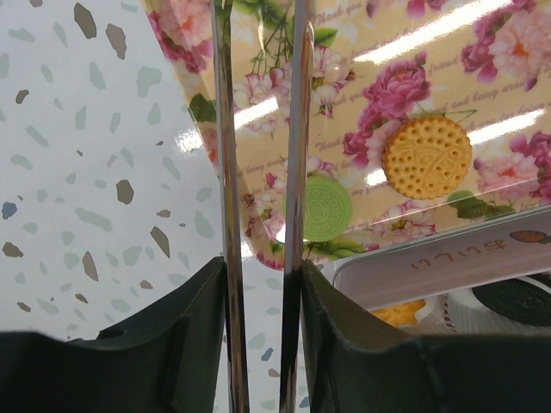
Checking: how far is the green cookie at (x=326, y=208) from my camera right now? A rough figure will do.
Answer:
213 millimetres.
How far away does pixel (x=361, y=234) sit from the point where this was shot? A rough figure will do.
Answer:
219 millimetres.
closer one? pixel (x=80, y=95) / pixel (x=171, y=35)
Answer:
Pixel (x=171, y=35).
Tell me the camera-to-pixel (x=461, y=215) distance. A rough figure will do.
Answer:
200 millimetres.
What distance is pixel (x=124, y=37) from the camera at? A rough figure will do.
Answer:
207 millimetres.
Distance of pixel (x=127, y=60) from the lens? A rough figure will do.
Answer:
212 millimetres.
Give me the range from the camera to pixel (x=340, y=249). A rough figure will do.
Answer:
219 millimetres.
